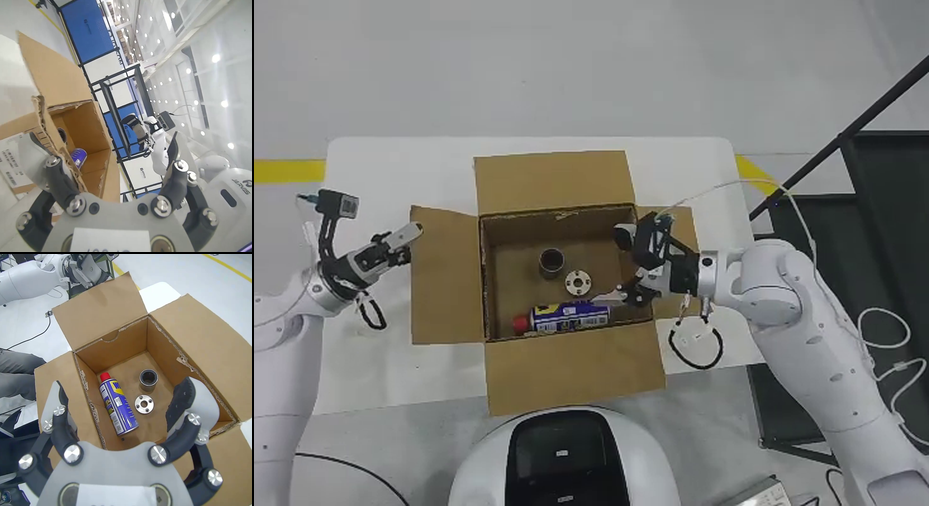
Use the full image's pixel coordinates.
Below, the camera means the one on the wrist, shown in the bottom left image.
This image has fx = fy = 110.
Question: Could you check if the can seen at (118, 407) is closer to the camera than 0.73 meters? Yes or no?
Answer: Yes.

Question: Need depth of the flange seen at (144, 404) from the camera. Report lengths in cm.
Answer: About 36.8 centimeters.

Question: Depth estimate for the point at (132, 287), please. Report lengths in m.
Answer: About 0.300 meters.

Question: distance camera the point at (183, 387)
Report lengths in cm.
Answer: About 8.9 centimeters.

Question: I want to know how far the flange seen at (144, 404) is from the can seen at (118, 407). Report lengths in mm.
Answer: About 96 millimeters.

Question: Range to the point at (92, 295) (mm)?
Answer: About 302 millimeters.

